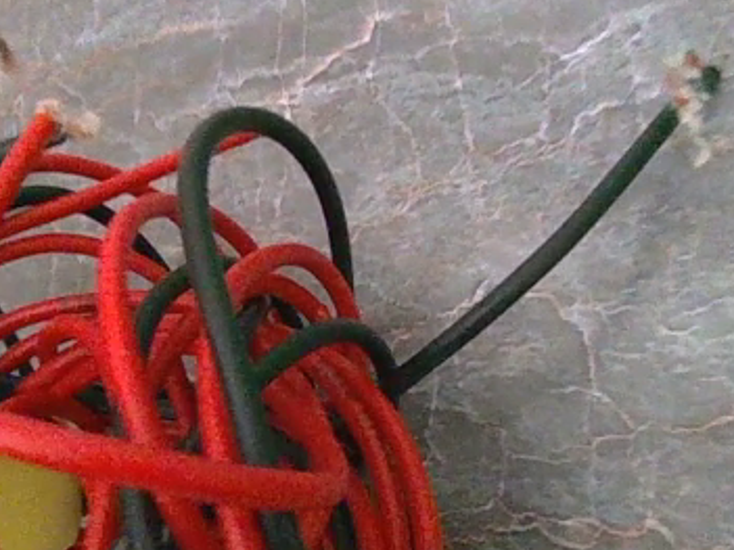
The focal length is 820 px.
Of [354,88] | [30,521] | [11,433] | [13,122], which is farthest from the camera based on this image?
[13,122]

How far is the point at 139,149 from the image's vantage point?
18.3cm

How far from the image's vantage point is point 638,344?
0.400 ft

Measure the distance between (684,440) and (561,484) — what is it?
19mm

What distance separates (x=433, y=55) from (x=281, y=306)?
0.207 ft

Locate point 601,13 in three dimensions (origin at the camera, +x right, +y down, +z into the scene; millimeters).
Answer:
(38, -43, 138)

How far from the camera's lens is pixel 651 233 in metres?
0.125

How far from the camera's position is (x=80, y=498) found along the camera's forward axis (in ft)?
0.396

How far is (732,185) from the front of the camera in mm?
122

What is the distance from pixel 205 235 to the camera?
82 millimetres

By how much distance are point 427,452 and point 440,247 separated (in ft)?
0.114

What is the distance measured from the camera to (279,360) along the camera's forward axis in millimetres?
92

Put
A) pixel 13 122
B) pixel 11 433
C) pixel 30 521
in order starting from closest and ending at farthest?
pixel 11 433
pixel 30 521
pixel 13 122

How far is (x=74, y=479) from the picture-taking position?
0.389ft

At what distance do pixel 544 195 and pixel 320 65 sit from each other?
56mm

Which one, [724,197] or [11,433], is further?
[724,197]

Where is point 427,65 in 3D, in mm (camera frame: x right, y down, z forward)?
(11, -38, 152)

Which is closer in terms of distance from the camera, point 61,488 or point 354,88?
point 61,488

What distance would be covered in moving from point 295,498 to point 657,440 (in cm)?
6.6

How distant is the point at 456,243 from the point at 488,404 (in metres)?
0.028

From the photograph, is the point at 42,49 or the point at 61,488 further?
the point at 42,49

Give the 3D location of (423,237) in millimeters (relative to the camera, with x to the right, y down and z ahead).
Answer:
(10, -6, 143)

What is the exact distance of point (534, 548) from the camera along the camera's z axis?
0.121 meters
